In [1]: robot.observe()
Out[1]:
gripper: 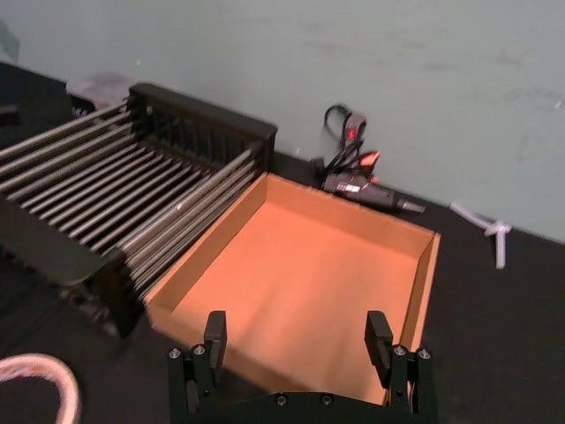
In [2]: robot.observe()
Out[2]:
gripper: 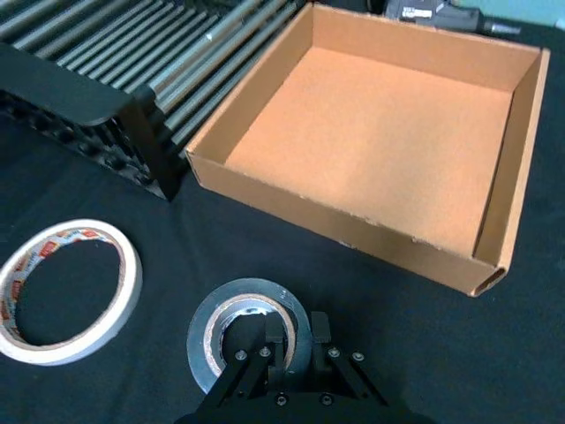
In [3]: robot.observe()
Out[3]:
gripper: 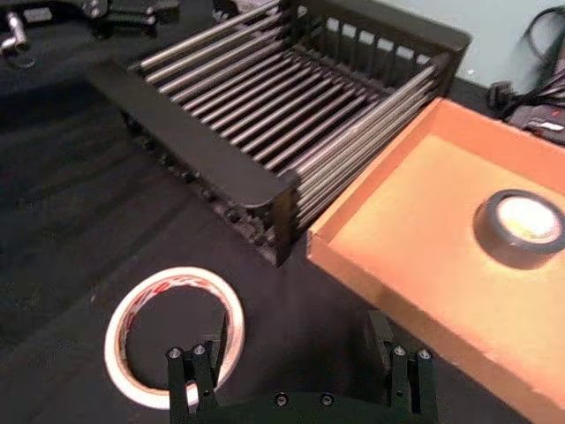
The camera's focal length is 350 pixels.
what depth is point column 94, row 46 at Roughly 49.3 cm from the viewpoint.
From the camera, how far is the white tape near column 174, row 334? That's 24.1 cm.
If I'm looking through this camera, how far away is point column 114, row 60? 29.5 cm.
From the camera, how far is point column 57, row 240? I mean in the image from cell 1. Around 24.2 cm.
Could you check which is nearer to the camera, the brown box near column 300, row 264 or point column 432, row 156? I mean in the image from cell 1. The brown box near column 300, row 264, it seems.
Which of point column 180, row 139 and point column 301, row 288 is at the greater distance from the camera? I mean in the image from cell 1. Point column 180, row 139 is more distant.
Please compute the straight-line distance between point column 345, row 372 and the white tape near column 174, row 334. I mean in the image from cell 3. 11.9 cm
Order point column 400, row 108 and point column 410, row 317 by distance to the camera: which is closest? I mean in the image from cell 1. It looks like point column 410, row 317 is nearer.
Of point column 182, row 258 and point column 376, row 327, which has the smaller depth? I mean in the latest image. Point column 376, row 327 is closer to the camera.
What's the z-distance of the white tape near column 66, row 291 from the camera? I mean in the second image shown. Close to 22.4 cm.
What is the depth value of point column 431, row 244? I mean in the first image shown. 34.7 cm, roughly.
